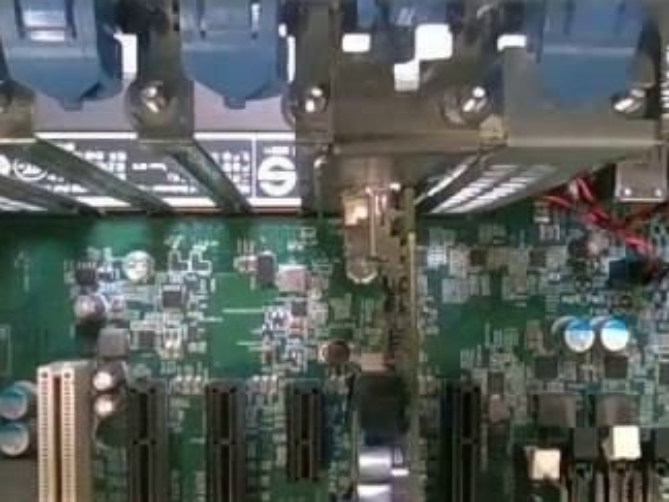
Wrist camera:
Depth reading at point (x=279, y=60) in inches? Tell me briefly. Estimated at 3.8 inches.
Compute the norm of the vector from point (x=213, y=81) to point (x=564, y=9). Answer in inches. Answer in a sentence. That's roughly 1.6 inches.
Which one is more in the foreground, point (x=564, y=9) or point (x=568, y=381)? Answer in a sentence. That would be point (x=564, y=9).
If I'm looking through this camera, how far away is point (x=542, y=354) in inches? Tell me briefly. About 8.5 inches from the camera.
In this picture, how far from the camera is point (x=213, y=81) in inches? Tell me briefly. Maybe 3.8 inches.
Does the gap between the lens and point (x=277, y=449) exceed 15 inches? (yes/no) no
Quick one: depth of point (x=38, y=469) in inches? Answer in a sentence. Point (x=38, y=469) sits about 8.0 inches away.
